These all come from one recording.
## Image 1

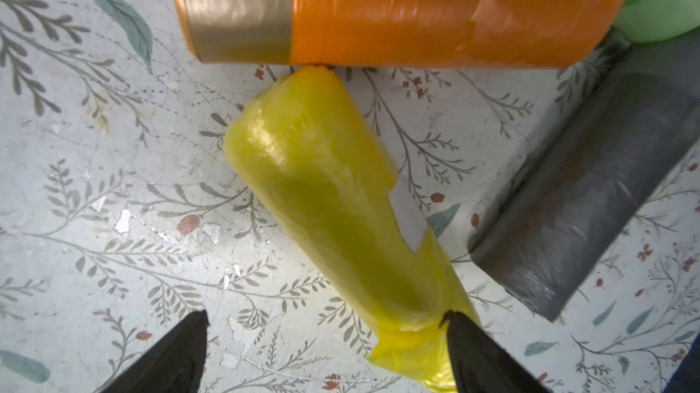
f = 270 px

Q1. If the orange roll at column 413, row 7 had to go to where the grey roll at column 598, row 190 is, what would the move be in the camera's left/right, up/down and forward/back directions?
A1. Right: 11 cm, down: 5 cm and forward: 5 cm

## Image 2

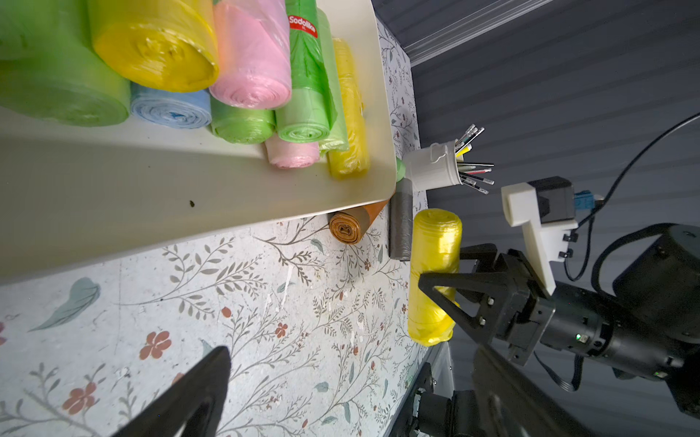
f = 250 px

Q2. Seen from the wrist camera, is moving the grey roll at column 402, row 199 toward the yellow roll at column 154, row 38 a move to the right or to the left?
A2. Left

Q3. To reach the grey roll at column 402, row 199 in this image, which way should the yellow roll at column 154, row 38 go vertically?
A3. Down

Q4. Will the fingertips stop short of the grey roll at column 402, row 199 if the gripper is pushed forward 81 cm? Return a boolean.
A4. False

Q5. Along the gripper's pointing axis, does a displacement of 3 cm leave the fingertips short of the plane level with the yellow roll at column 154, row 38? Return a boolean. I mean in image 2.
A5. True

